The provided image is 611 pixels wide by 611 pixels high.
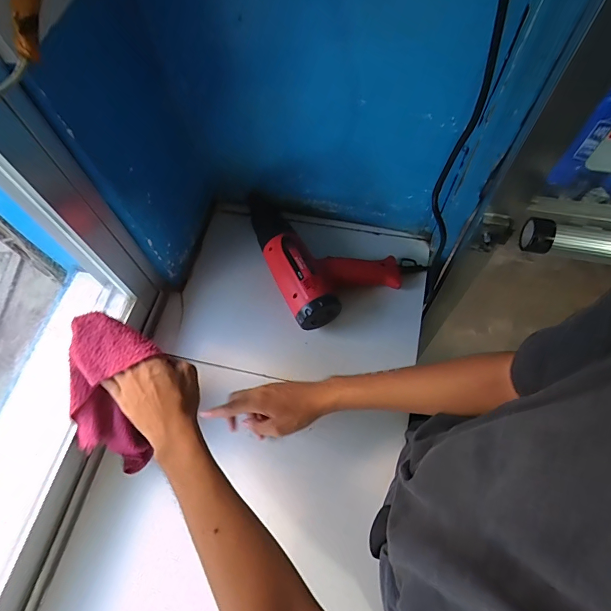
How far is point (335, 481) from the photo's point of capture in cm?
55.0

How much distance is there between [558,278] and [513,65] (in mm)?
1320

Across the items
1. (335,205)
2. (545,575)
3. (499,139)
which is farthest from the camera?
(335,205)

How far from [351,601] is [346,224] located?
55.6cm

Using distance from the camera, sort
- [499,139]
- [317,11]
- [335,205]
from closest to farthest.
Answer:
1. [317,11]
2. [499,139]
3. [335,205]

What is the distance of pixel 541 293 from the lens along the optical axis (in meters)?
1.539

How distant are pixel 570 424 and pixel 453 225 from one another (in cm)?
44.2

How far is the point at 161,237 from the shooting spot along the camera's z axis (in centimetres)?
58.4

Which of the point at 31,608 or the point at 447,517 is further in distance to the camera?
the point at 31,608

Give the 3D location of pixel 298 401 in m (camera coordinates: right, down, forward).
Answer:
(-0.008, 0.122, 0.500)

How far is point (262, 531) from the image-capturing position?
0.356 metres

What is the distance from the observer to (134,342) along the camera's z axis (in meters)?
0.441

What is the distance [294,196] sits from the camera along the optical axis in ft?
2.264

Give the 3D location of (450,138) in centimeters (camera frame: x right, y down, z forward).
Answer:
(19.1, -21.9, 51.8)

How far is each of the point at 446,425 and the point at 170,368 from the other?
1.020ft

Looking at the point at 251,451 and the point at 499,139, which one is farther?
the point at 251,451

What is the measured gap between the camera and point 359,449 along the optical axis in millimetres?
561

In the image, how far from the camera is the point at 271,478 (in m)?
0.545

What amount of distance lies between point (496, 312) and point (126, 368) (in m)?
1.551

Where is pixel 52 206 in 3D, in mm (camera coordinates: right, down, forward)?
(-254, -100, 396)

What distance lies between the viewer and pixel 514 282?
1556 millimetres

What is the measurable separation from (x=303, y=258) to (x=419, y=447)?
1.033ft

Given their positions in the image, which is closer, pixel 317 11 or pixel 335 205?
pixel 317 11
